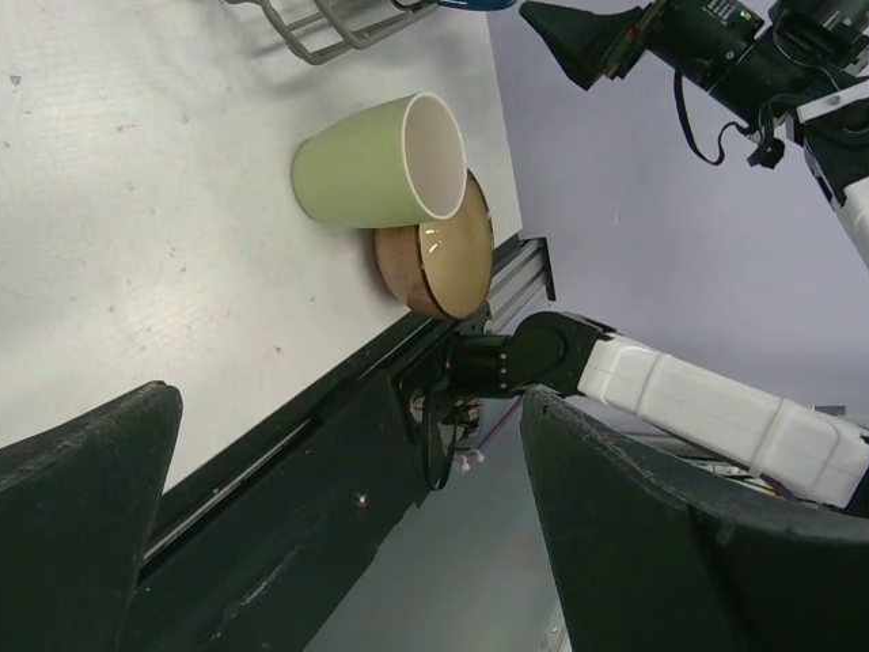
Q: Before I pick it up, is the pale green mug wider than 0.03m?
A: yes
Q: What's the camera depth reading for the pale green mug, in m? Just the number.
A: 0.360
